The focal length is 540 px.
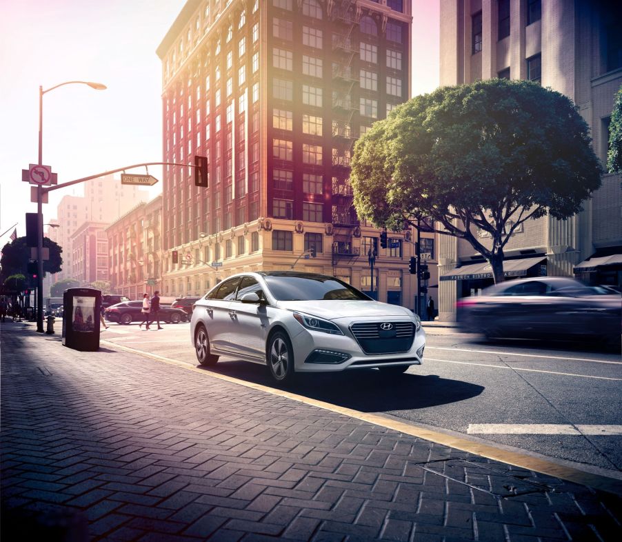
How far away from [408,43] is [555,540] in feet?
206

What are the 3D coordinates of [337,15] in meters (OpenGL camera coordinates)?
(2.61, 25.10, -53.16)

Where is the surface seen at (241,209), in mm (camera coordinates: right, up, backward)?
(-6699, 5966, -52312)

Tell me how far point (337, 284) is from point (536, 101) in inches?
759

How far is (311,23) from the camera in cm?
5209

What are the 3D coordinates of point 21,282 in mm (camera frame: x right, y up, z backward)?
(-31070, -1222, -58125)

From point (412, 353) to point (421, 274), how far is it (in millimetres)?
24374

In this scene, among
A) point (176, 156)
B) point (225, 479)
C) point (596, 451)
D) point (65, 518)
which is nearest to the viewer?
point (65, 518)

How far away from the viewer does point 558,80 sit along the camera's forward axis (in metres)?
28.0

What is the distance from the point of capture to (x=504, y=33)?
32031mm

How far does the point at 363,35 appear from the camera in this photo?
55.4 meters

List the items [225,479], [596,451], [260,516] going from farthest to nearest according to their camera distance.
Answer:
1. [596,451]
2. [225,479]
3. [260,516]

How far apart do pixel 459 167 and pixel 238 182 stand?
1302 inches

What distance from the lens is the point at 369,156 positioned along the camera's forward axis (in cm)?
2823

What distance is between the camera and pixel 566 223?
27578 millimetres

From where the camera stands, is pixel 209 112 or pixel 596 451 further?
pixel 209 112

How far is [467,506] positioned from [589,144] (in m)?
27.6

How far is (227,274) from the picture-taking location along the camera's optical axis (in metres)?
54.4

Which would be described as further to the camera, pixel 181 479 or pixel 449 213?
pixel 449 213

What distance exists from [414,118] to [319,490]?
24.0m

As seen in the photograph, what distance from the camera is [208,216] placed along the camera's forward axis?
60.3 metres

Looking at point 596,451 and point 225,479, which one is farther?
point 596,451

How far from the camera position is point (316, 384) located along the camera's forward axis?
25.1ft
